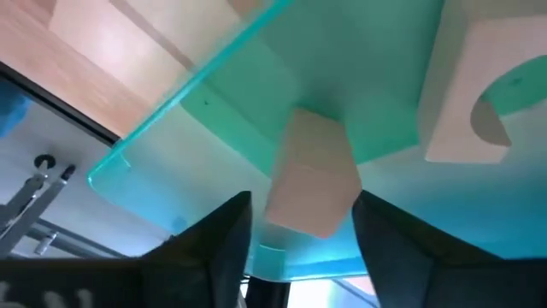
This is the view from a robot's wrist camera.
Q: my fingertips and the plain tan block at pixel [313, 178], less than 2.8 centimeters apart? Answer yes or no.
A: yes
